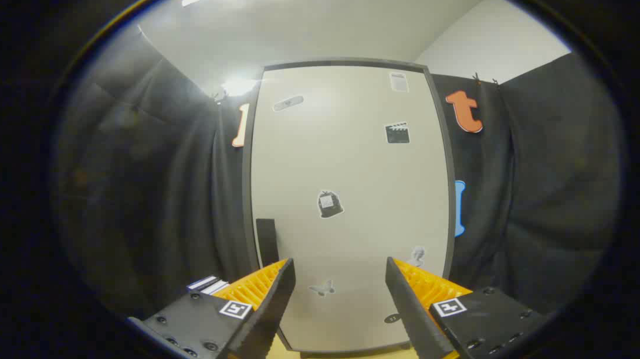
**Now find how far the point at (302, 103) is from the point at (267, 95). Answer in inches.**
3 inches.

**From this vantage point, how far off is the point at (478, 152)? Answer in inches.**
23 inches.

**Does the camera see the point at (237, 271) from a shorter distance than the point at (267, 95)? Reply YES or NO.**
NO.

